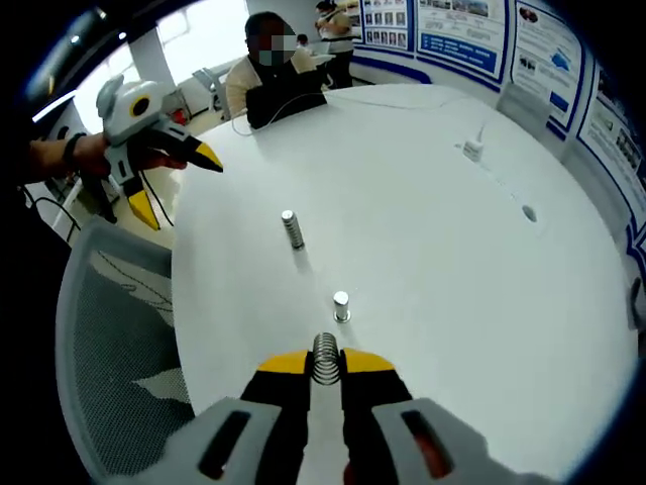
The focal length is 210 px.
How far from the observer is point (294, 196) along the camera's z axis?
1.013 ft

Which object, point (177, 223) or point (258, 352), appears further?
point (177, 223)

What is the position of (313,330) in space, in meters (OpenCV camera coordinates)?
(-0.014, 0.082, 0.205)

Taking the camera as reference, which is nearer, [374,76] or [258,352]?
[258,352]

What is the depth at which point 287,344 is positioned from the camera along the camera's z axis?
0.654ft

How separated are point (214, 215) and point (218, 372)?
23.6 centimetres

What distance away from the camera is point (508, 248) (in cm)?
22.7

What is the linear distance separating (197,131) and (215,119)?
364 mm

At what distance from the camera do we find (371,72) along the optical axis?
95.76 inches

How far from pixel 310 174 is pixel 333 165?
44mm

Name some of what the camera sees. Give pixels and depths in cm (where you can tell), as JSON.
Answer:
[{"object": "spring", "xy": [323, 349]}, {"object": "mesh chair", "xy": [122, 345]}, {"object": "bare pin", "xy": [342, 306], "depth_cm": 16.3}]

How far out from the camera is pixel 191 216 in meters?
0.315

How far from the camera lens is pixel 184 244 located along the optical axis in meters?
0.285

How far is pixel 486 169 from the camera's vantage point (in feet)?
1.049

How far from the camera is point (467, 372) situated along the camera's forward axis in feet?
0.523

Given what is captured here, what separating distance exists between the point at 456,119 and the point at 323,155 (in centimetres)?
44.2

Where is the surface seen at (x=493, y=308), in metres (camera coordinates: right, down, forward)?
(0.199, 0.070, 0.190)

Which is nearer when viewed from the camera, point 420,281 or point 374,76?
point 420,281
